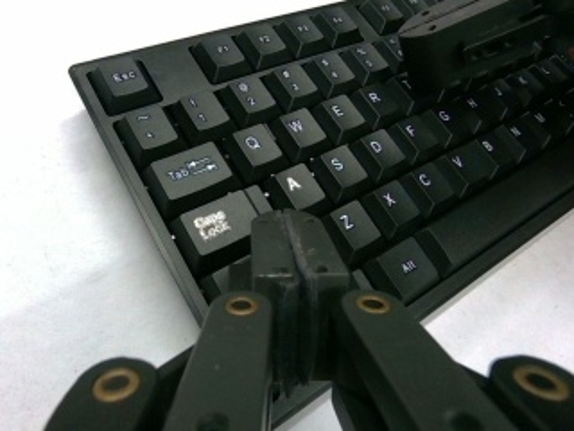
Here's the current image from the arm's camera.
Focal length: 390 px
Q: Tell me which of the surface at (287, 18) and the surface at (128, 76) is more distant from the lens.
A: surface at (287, 18)
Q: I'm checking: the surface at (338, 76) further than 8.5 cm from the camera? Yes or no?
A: Yes
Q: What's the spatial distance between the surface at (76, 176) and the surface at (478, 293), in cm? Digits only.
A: 15
